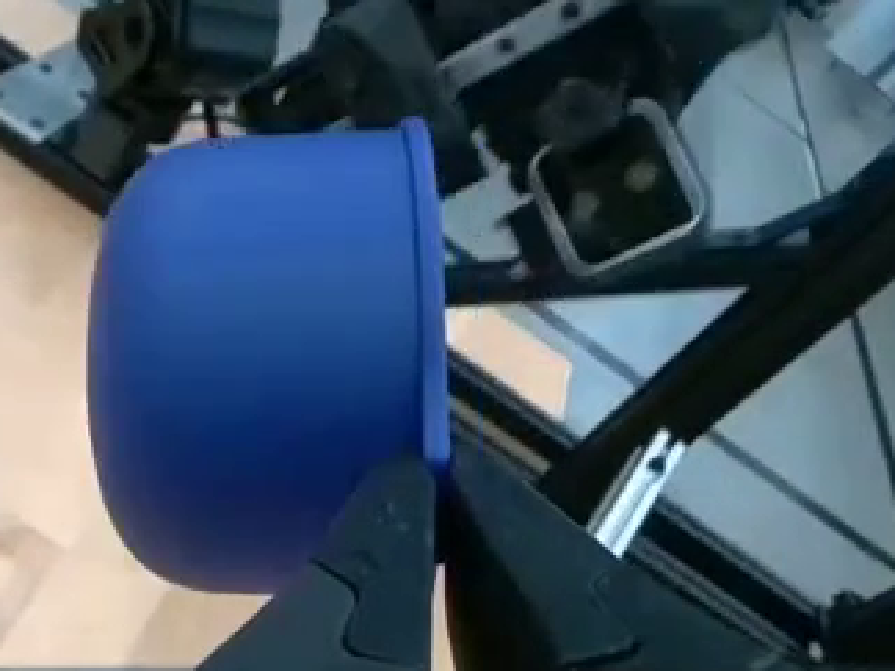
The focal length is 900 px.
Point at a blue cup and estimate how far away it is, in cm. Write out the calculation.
Location: (269, 352)
Opposite edges: (90, 362), (446, 351)
Apparent span = √((446 - 90)² + (362 - 351)²) = 356 px
True span ≈ 4.6 cm
Depth = focal length · true span / apparent span = 900 · 4.6 / 356 = 11.6 cm
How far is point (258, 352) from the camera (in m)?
0.11
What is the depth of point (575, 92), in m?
0.28
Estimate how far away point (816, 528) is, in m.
2.43
